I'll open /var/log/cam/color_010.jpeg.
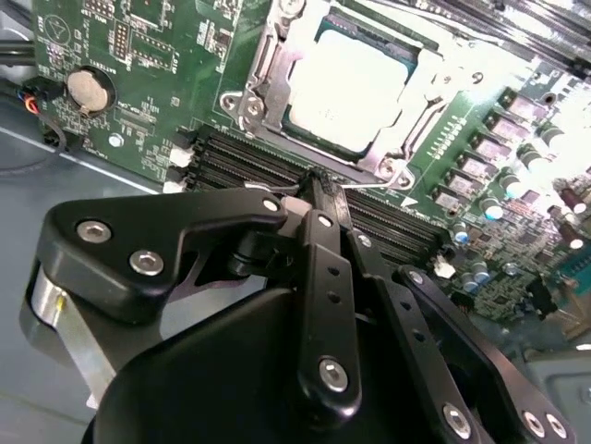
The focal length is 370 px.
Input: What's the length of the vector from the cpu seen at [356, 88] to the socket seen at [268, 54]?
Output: About 40 millimeters
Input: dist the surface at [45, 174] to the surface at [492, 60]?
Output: About 217 millimeters
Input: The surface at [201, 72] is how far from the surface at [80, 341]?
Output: About 135 millimeters
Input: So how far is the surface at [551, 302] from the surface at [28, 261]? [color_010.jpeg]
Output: About 253 millimeters
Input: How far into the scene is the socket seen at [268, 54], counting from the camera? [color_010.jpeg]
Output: About 154 millimeters
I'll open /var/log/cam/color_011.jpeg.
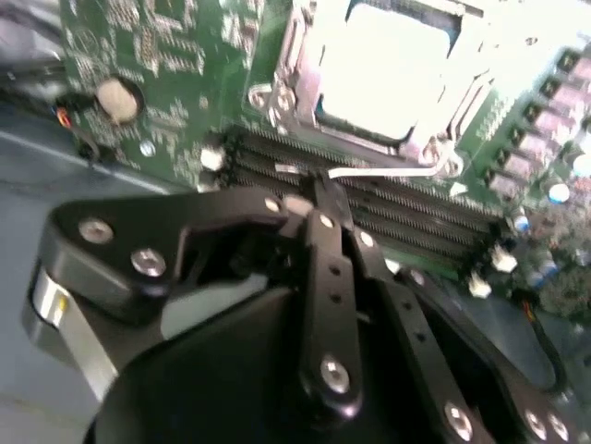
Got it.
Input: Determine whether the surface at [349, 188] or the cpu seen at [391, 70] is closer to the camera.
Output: The cpu seen at [391, 70]
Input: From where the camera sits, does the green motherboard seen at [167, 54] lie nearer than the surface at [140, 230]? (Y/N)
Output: N
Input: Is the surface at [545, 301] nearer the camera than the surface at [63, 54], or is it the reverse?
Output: The surface at [63, 54]
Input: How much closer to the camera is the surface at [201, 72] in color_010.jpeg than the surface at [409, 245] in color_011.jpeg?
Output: 29 millimeters
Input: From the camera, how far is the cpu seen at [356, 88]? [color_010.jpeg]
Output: About 155 millimeters
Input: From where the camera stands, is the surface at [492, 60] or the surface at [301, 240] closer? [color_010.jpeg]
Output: The surface at [301, 240]
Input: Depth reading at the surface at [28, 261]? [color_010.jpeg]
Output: About 151 millimeters
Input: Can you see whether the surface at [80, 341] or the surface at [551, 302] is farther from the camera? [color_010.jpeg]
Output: The surface at [551, 302]
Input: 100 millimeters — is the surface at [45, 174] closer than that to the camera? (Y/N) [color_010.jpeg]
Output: N
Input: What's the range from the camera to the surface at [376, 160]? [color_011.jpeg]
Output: About 173 millimeters
